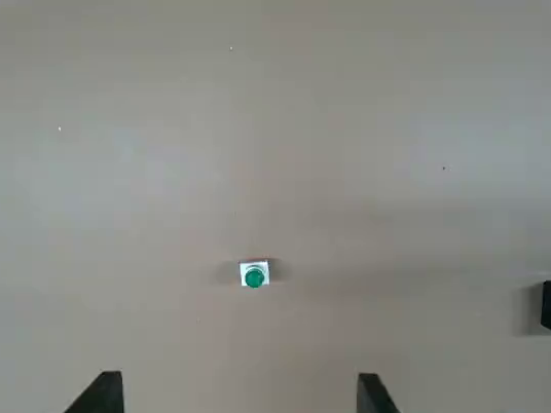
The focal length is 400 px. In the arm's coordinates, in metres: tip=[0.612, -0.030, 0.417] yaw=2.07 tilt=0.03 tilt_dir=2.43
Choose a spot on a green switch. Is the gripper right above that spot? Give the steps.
Green switch: pixel (253, 275)
Where the gripper would land: (255, 251)
Gap right in the picture ≈ -0.002 m
Gap up in the picture ≈ -0.022 m
Picture right, in the arm's axes = (cos(yaw), sin(yaw)) = (cos(2.07), sin(2.07)) = (-0.479, 0.878)
Picture up, in the arm's axes = (-sin(yaw), cos(yaw)) = (-0.878, -0.479)
Move = gap right × picture right + gap up × picture up = -0.002 × (-0.479, 0.878) + (-0.022) × (-0.878, -0.479) = (0.020, 0.009) m
Target = tip + move = (0.612, -0.030) + (0.020, 0.009) = (0.632, -0.021) m
Distance to move = √(0.020² + 0.009²) = 0.022 m
Lined up (within 0.02 m)? 0.022 ≥ 0.02, so no
